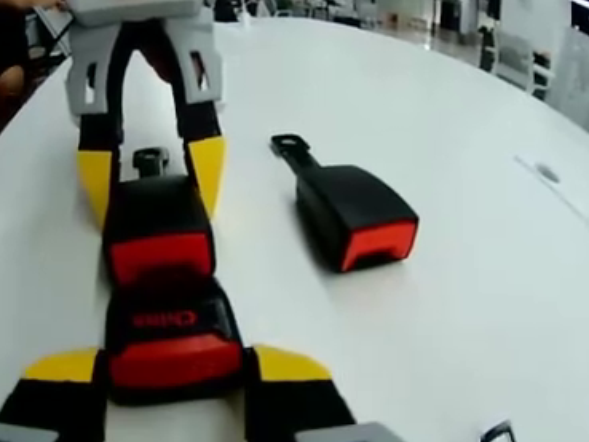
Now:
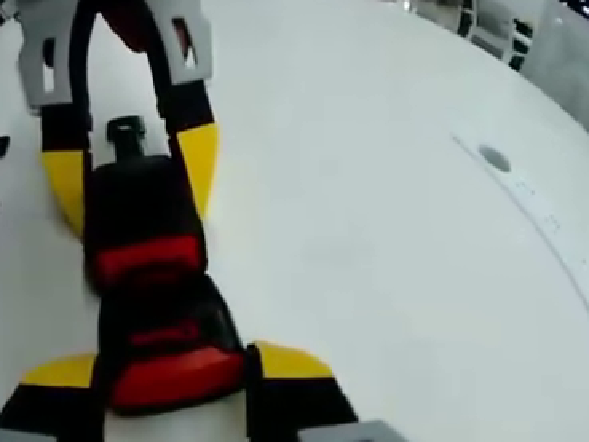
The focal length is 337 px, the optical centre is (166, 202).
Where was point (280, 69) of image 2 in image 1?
[374, 106]
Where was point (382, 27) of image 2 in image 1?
[430, 70]
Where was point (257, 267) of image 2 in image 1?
[434, 245]
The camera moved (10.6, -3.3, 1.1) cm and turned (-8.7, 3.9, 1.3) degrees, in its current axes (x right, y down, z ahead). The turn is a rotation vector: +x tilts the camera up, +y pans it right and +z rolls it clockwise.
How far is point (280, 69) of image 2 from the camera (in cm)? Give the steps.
Same point in image 1: (374, 106)
Lens distortion: too large to triangulate
Estimated depth ≈ 32.5 cm
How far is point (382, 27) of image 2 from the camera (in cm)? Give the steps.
Same point in image 1: (430, 70)
Lens distortion: too large to triangulate
Estimated depth ≈ 50.3 cm
